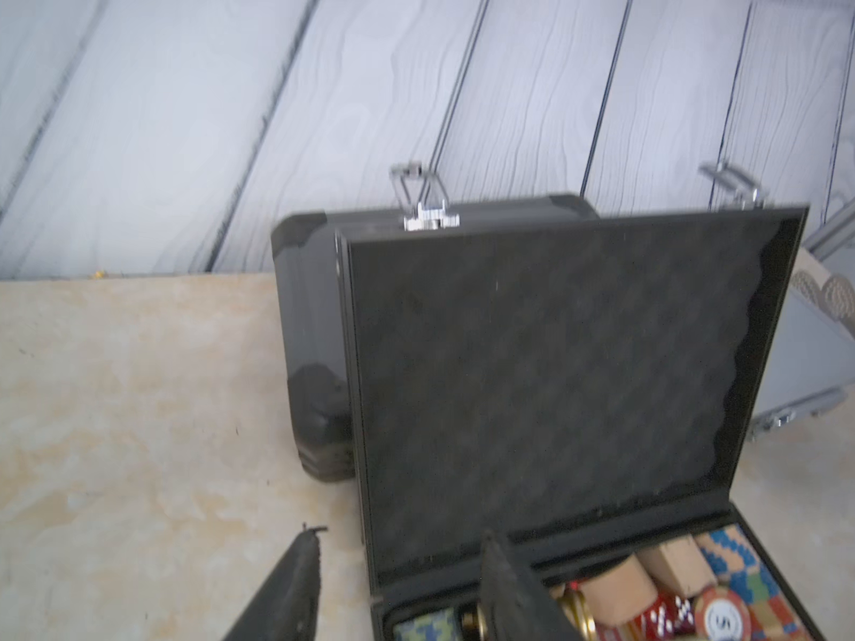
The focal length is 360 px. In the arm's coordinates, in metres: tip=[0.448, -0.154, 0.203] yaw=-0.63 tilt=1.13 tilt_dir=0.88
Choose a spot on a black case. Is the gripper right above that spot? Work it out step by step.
Black case: at (557, 352)
Going straight down, the gripper lands at: (352, 595)
Gap right in the image ≈ 0.103 m
Gap up in the image ≈ 0.098 m
Image right, in the arm's axes = (cos(yaw), sin(yaw)) = (cos(-0.63), sin(-0.63)) = (0.808, -0.589)
Image up, in the arm's axes = (-sin(yaw), cos(yaw)) = (0.589, 0.808)
Move = gap right · image right + gap up · image up = 0.103 · (0.808, -0.589) + 0.098 · (0.589, 0.808) = (0.141, 0.019) m
Target = tip + move = (0.448, -0.154) + (0.141, 0.019) = (0.589, -0.135) m
Distance to move = √(0.141² + 0.019²) = 0.142 m
Lined up (within 0.02 m)? 0.142 ≥ 0.02, so no
